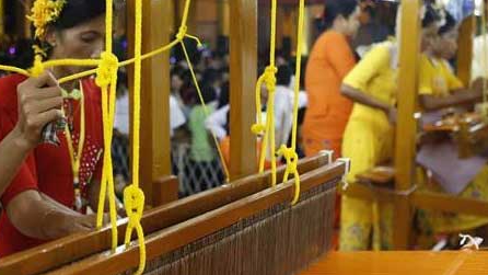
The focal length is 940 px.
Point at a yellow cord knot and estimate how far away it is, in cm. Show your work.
Position in the image: (136, 221)
Edge pixels: (131, 184), (140, 274)
Apparent size = sqrt((140 - 131)**2 + (274 - 184)**2) = 90 px
Real size ~ 13.5 cm
Depth = focal length * real size / apparent size = 940 * 13.5 / 90 = 141.0 cm
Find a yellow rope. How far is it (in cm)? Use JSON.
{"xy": [300, 24], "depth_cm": 180.0}
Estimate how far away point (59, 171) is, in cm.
238.1
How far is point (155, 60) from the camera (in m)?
2.268
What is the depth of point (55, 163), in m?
2.373
